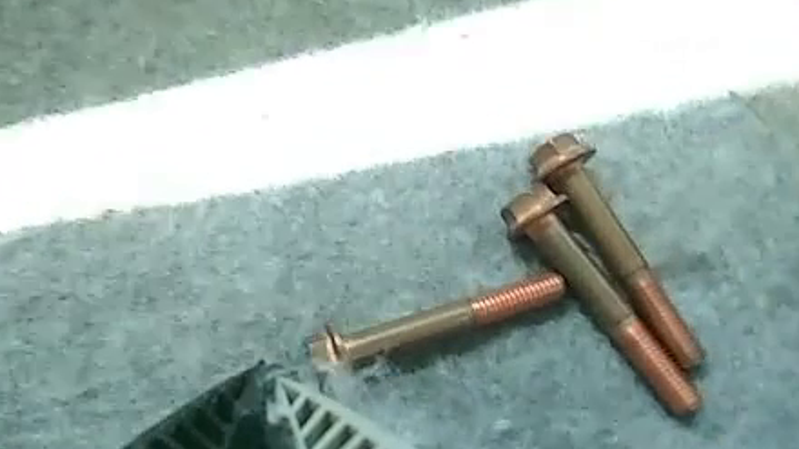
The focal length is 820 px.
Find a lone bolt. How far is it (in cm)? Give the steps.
Position in the image: (440, 320)
Opposite edges: (313, 354), (565, 285)
Size in the image = sqrt((565 - 313)^2 + (354 - 285)^2) = 261 px
Physical size ≈ 7.3 cm
Depth = focal length * physical size / size in the image = 820 * 7.3 / 261 = 22.9 cm
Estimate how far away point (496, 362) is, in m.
0.230
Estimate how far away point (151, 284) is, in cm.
24.5
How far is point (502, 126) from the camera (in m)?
0.255
